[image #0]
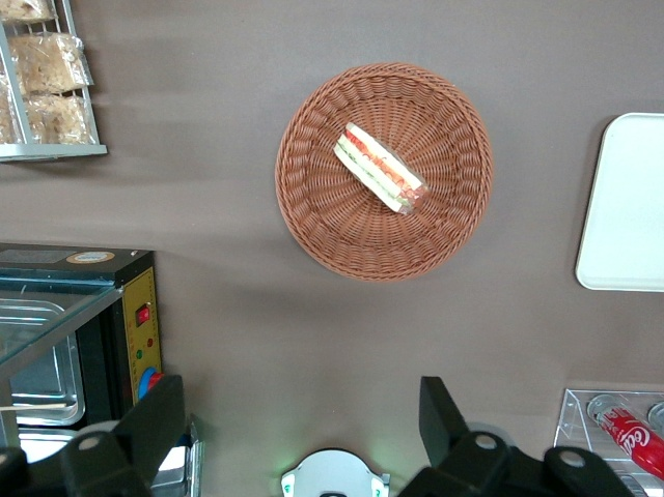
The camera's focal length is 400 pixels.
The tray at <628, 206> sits 604 millimeters from the camera.
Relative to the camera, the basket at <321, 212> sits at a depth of 601 millimeters.
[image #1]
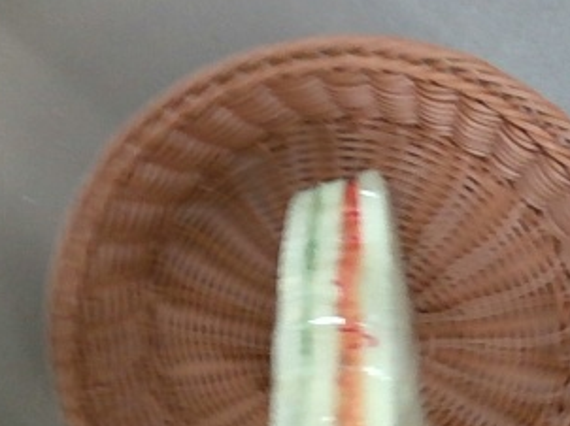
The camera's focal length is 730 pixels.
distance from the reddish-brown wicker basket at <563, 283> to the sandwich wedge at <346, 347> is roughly 127 millimeters
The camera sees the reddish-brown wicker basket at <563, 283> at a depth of 347 millimeters.
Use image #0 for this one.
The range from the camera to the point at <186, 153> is 595 millimeters.
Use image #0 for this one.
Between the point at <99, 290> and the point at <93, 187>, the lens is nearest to the point at <99, 290>.
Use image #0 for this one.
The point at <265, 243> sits 629 millimeters from the camera.
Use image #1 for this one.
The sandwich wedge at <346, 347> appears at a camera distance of 286 millimeters.
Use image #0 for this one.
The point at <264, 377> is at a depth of 694 millimeters.
